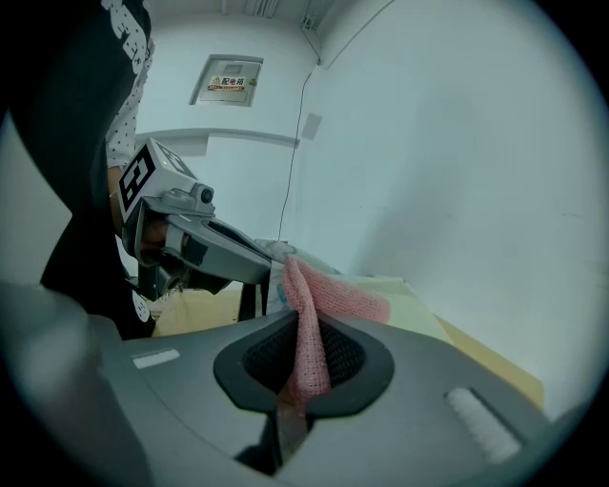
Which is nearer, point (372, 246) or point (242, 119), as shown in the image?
point (372, 246)

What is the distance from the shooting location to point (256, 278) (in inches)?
5.04

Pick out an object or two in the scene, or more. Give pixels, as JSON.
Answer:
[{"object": "cloth", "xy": [324, 300]}]

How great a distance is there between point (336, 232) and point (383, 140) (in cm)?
44.7

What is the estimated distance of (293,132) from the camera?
0.894 meters

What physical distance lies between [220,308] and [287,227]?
0.930 metres

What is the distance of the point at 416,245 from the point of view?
1.125 ft

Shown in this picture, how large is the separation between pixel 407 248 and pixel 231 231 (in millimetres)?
444

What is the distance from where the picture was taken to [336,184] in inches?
27.28

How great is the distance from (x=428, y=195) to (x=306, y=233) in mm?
775

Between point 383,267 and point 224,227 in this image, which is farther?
point 383,267

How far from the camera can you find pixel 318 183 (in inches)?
33.93

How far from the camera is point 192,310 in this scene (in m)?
0.237

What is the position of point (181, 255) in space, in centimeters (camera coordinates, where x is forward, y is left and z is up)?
(10.3, 10.6, -1.1)

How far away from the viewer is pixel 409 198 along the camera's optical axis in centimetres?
35.5

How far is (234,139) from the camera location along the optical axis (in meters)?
0.820

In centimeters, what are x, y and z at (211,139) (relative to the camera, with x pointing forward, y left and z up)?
(76.5, 65.5, 71.9)

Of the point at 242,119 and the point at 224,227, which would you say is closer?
the point at 224,227
